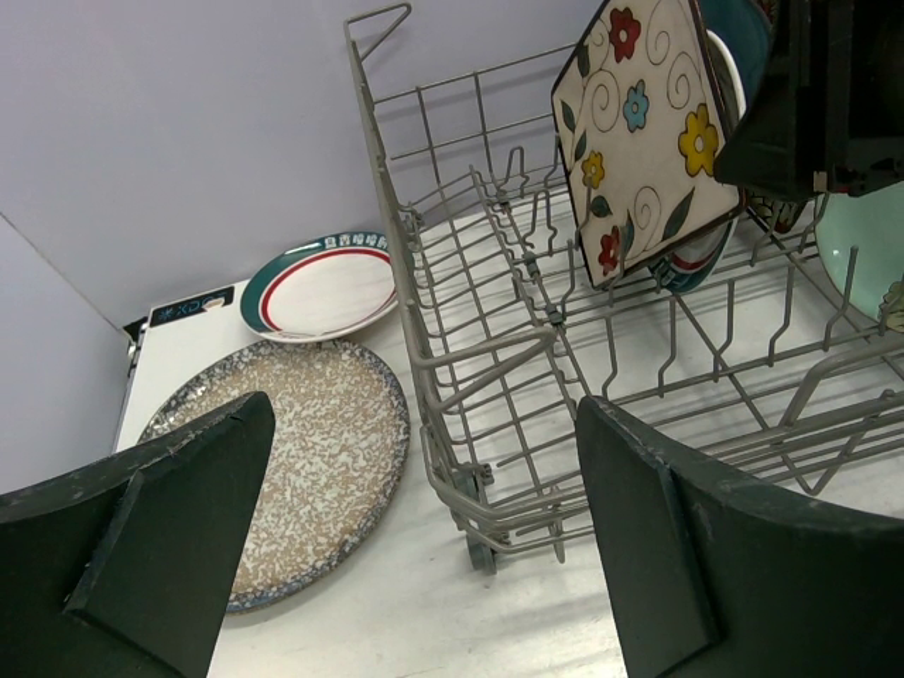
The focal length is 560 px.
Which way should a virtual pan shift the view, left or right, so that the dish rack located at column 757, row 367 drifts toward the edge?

left

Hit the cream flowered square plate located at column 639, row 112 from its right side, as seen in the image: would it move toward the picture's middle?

yes

